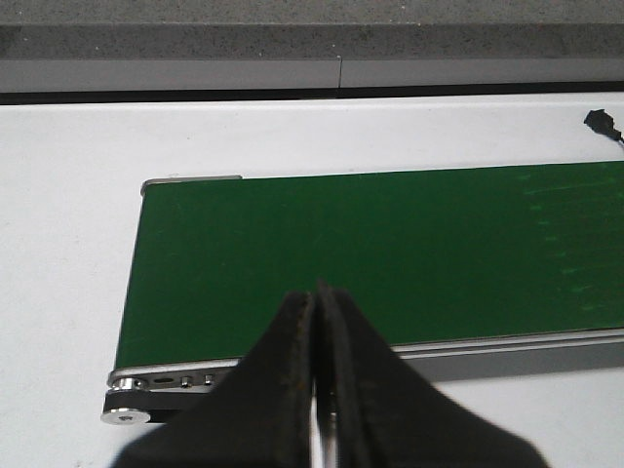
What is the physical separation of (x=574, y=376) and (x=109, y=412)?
32.4 cm

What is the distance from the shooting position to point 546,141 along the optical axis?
527 millimetres

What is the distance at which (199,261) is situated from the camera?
34.0cm

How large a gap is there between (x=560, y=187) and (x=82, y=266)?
405mm

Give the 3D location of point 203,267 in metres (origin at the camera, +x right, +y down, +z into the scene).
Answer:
(-0.077, 0.039, 0.337)

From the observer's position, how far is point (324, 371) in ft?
0.338

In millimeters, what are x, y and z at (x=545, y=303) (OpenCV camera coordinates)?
(157, 62, 326)

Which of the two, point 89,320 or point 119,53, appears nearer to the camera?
point 89,320

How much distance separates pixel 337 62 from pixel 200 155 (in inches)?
7.17

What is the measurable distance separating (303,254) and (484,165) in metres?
0.256

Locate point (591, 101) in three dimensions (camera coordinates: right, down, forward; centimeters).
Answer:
(33.0, -13.1, 57.2)

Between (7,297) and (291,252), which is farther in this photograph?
(7,297)

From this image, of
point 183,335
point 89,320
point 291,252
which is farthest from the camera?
point 89,320

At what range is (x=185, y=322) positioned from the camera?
0.311 meters

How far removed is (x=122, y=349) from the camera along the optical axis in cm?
29.8

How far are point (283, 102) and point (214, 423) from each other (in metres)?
0.518

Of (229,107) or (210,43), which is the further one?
(229,107)

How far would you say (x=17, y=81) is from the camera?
1.729ft

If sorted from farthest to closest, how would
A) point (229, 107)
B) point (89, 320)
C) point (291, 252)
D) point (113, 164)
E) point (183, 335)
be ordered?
1. point (229, 107)
2. point (113, 164)
3. point (89, 320)
4. point (291, 252)
5. point (183, 335)

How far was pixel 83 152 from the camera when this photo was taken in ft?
1.624

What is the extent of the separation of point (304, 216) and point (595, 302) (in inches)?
8.27

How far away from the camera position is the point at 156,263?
338 millimetres

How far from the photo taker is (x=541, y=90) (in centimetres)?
58.3
